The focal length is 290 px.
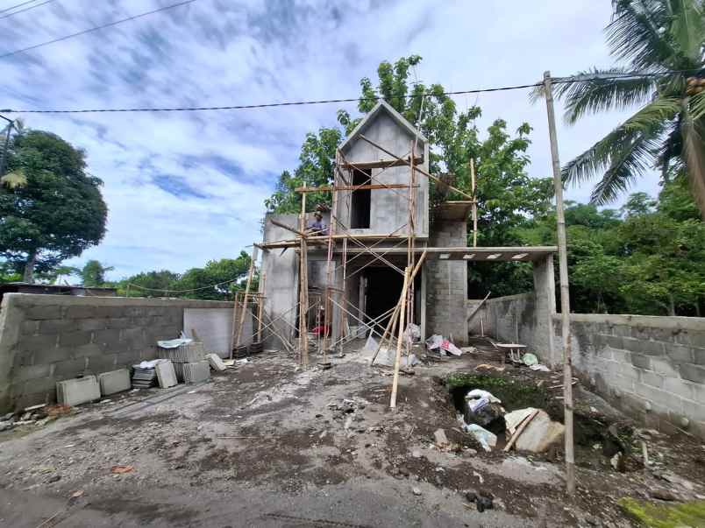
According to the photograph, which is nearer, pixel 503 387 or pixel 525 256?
pixel 503 387

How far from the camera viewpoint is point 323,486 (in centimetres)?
284

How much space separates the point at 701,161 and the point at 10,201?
33.4 m

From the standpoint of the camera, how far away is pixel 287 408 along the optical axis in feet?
15.9

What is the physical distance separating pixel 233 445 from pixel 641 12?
15.0m

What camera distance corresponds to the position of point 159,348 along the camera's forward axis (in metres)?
6.73

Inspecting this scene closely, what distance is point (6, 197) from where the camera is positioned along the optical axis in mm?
18422

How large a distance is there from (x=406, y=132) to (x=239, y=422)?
1073 cm

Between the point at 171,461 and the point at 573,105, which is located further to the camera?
the point at 573,105

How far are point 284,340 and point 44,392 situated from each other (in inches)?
236

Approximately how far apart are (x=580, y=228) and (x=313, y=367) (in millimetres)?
20920

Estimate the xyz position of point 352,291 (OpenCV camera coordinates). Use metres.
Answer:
(0.02, 1.11, 11.66)

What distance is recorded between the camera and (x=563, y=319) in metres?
3.10

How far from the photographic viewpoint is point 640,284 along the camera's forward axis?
485 inches

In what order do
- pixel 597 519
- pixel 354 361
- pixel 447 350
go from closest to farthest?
1. pixel 597 519
2. pixel 354 361
3. pixel 447 350

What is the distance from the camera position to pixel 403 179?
34.2 feet

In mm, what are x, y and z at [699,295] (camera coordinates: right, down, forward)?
(13540, 1232, 11148)

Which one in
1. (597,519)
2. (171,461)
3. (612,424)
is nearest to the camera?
(597,519)

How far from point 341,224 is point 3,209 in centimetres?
2390

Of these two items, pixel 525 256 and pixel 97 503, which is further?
pixel 525 256

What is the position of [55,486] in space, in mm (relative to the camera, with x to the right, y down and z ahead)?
(-2926, 2195, 2814)

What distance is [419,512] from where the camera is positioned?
98.4 inches

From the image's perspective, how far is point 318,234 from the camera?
33.4ft
